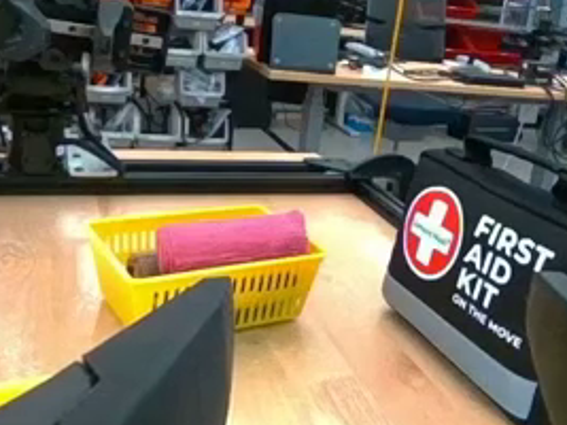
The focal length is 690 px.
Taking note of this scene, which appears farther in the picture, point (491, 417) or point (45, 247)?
point (45, 247)

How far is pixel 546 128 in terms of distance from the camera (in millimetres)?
2928

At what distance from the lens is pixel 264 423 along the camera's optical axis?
16.01 inches

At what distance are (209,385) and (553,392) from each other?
4.8cm

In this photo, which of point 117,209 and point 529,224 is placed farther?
point 117,209

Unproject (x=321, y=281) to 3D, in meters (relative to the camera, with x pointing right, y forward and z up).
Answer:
(0.034, 0.597, -0.059)

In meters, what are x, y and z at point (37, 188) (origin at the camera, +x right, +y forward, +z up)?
(-0.262, 0.741, 0.027)

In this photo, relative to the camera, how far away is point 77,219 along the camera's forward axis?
27.16 inches

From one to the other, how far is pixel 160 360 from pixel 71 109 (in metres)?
0.685

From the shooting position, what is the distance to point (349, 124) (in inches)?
140.57

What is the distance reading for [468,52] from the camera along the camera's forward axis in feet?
11.398

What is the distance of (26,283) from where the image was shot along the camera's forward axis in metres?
0.548

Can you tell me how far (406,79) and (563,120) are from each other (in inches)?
35.68

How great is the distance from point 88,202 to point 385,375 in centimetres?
40.4

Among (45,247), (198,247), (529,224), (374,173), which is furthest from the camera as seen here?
(374,173)

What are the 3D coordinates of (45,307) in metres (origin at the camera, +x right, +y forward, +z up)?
(-0.174, 0.514, -0.069)

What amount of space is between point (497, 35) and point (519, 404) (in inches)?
130.44

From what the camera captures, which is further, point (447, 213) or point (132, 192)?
point (132, 192)

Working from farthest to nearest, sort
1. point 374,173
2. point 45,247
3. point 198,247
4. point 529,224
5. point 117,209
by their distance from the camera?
point 374,173 → point 117,209 → point 45,247 → point 198,247 → point 529,224

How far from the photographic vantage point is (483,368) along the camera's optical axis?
17.24 inches

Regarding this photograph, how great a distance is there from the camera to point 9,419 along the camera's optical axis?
0.064 meters

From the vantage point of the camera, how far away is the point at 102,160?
0.795m
